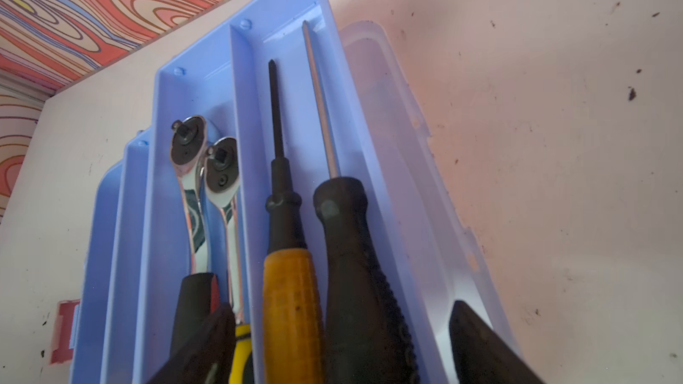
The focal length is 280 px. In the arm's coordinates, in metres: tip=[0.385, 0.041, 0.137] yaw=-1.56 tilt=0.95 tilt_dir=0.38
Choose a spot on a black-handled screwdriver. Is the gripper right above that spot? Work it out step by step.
Black-handled screwdriver: at (371, 365)
Spot straight below the gripper: (334, 317)
Offset right in the picture ≈ 0.016 m
Offset up in the picture ≈ -0.009 m
Picture right, in the arm's axes = (cos(yaw), sin(yaw)) = (cos(-1.56), sin(-1.56)) = (0.011, -1.000)
Picture up, in the arm's axes = (-sin(yaw), cos(yaw)) = (1.000, 0.011)
Move = offset right · picture right + offset up · picture up = 0.016 · (0.011, -1.000) + (-0.009) · (1.000, 0.011) = (-0.009, -0.016) m
Target = tip + move = (0.385, 0.041) + (-0.009, -0.016) = (0.376, 0.025) m
Distance to move = √((-0.009)² + (-0.016)²) = 0.018 m
Lined up (within 0.02 m)? 0.018 < 0.02, so yes
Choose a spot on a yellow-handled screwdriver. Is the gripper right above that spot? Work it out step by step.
Yellow-handled screwdriver: at (292, 312)
Spot straight below the gripper: (334, 317)
Offset right in the picture ≈ -0.014 m
Offset up in the picture ≈ 0.002 m
Picture right, in the arm's axes = (cos(yaw), sin(yaw)) = (cos(-1.56), sin(-1.56)) = (0.011, -1.000)
Picture up, in the arm's axes = (-sin(yaw), cos(yaw)) = (1.000, 0.011)
Move = offset right · picture right + offset up · picture up = -0.014 · (0.011, -1.000) + 0.002 · (1.000, 0.011) = (0.002, 0.014) m
Target = tip + move = (0.385, 0.041) + (0.002, 0.014) = (0.387, 0.055) m
Distance to move = √(0.002² + 0.014²) = 0.014 m
Lined up (within 0.02 m)? 0.014 < 0.02, so yes
